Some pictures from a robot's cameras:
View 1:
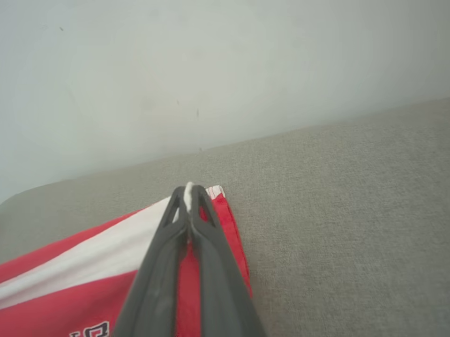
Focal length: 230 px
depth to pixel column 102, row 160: 61.1 cm
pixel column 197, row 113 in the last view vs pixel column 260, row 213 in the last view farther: pixel column 197, row 113 in the last view
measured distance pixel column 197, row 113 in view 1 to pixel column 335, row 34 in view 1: 27.7 cm
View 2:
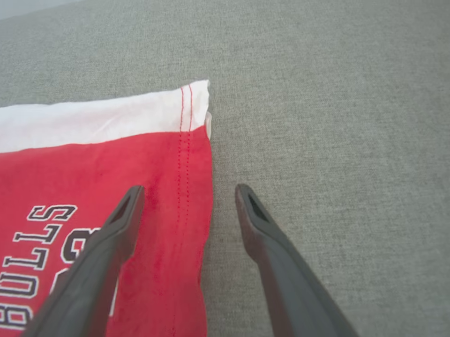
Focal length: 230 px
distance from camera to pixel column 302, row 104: 15.5 cm
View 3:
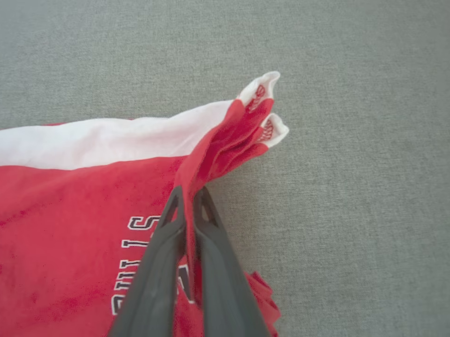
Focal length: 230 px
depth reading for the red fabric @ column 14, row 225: 13.6 cm
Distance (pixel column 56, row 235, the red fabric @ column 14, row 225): 3.2 cm
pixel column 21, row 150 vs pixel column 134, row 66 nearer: pixel column 21, row 150
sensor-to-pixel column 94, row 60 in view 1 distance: 44.7 cm
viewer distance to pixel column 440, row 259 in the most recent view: 14.6 cm
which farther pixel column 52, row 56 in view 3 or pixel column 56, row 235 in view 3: pixel column 52, row 56 in view 3
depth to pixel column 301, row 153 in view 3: 16.5 cm
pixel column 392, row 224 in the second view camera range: 12.0 cm
